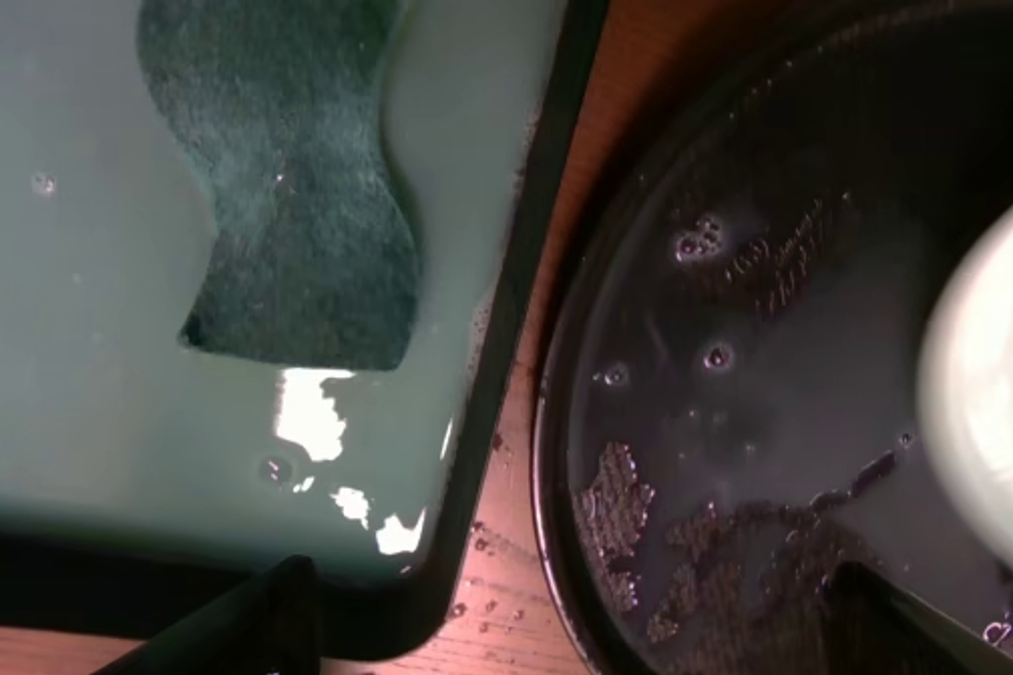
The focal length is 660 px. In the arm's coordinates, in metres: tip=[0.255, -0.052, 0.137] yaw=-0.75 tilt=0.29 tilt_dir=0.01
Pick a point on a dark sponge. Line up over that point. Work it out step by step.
Dark sponge: pixel (258, 67)
Going straight down, the gripper lands at: (486, 358)
Error right in the picture ≈ -0.063 m
Error up in the picture ≈ 0.089 m
Picture right, in the arm's axes = (cos(yaw), sin(yaw)) = (cos(-0.75), sin(-0.75)) = (0.732, -0.682)
Picture up, in the arm's axes = (-sin(yaw), cos(yaw)) = (0.682, 0.732)
Move = error right × picture right + error up × picture up = -0.063 × (0.732, -0.682) + 0.089 × (0.682, 0.732) = (0.015, 0.108) m
Goal = tip + move = (0.255, -0.052) + (0.015, 0.108) = (0.270, 0.056) m
Distance to move = √(0.015² + 0.108²) = 0.109 m
Lined up to begin with (within 0.02 m)? 0.109 ≥ 0.02, so no
